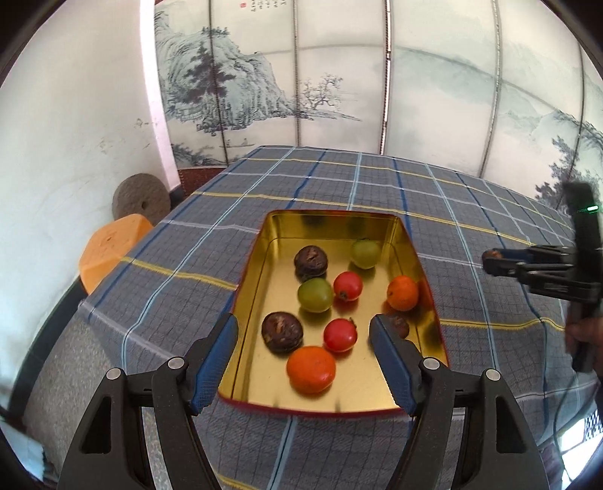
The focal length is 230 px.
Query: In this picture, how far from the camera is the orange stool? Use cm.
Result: 60.9
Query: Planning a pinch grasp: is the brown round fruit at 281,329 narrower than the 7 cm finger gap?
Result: yes
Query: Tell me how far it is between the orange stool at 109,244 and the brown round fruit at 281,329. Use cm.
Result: 78.8
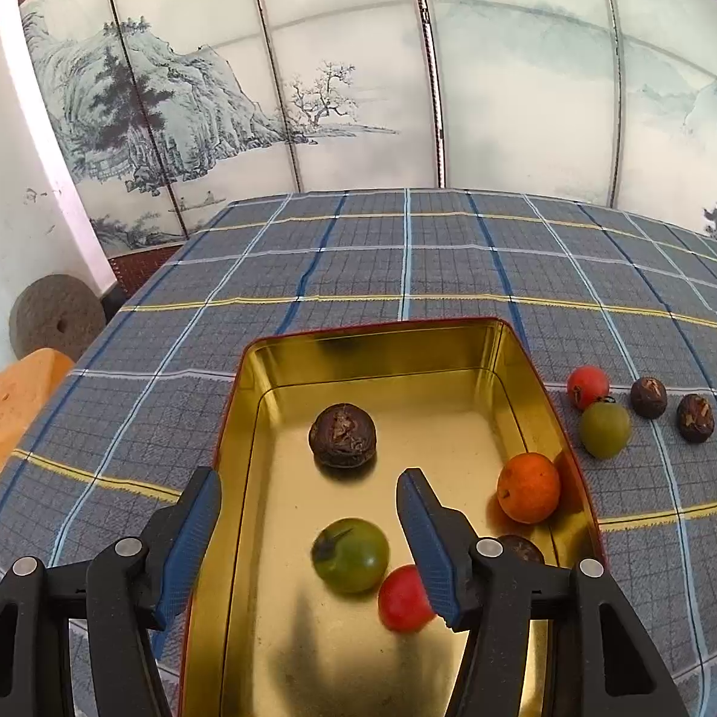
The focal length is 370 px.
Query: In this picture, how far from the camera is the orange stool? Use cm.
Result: 61.7
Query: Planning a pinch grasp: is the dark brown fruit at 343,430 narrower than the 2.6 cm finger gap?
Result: no
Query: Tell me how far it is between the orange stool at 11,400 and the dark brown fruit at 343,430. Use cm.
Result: 77.9
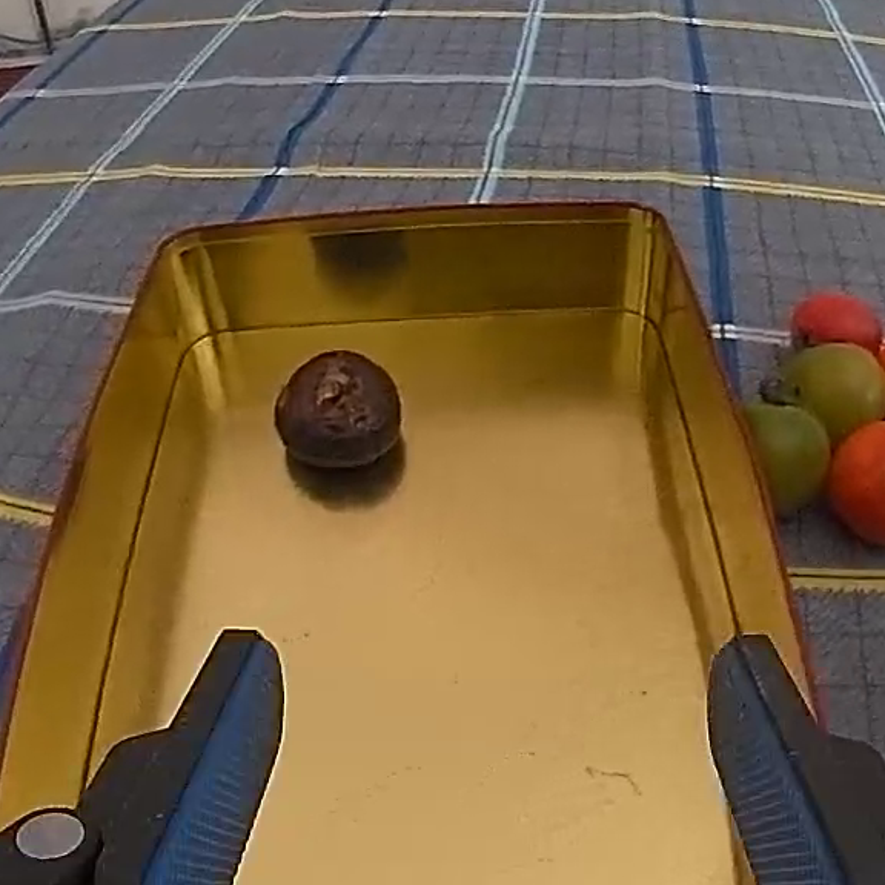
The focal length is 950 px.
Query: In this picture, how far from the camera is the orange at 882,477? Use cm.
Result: 25.8
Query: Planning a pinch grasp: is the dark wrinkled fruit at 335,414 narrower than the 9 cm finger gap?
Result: yes
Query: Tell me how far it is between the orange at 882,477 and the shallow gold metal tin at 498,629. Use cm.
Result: 11.9
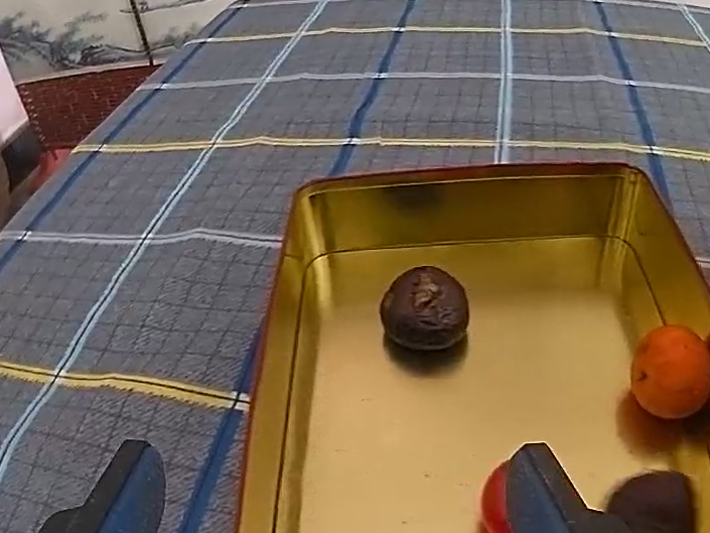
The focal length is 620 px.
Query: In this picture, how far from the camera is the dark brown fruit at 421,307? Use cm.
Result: 26.4
